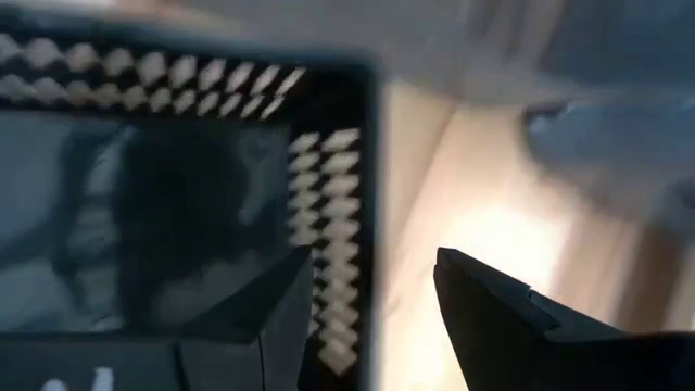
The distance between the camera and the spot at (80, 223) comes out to 11.1 cm.
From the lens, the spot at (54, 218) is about 10.9 cm away.
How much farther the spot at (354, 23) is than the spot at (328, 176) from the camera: 2.8 cm.
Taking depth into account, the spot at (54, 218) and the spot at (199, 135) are 5.1 cm apart.
